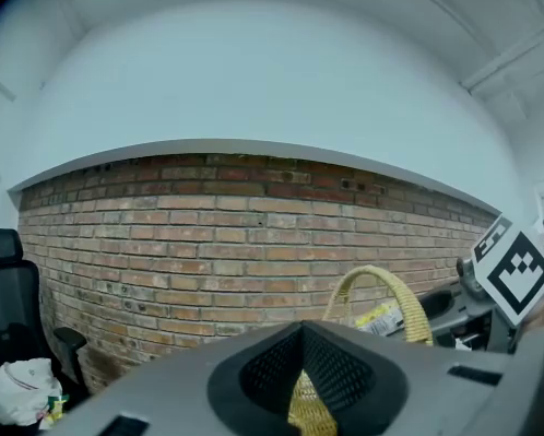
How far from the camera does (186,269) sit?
0.565 meters

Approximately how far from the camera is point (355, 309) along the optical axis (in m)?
0.561

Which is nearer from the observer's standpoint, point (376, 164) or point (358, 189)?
point (376, 164)

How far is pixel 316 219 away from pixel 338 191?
6.01 inches

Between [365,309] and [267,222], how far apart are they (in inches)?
21.86

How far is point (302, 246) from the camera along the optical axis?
0.598 meters

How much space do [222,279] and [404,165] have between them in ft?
2.731

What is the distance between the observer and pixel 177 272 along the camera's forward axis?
0.562m

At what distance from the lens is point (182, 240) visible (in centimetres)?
58.3

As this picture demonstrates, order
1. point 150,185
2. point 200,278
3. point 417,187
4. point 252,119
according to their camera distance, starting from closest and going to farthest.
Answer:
point 252,119, point 200,278, point 150,185, point 417,187

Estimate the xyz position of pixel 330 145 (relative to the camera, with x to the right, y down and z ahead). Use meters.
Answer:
(0.187, -0.246, 0.515)

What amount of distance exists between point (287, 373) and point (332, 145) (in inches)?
23.18

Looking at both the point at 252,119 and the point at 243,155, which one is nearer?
the point at 252,119

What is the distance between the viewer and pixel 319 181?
0.643m

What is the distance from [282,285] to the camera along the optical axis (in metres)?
0.569

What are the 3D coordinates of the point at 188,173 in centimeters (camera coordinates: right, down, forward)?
(-32.4, -17.6, 62.3)

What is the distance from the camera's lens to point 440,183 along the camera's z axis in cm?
54.5

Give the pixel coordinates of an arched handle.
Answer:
[405,301]
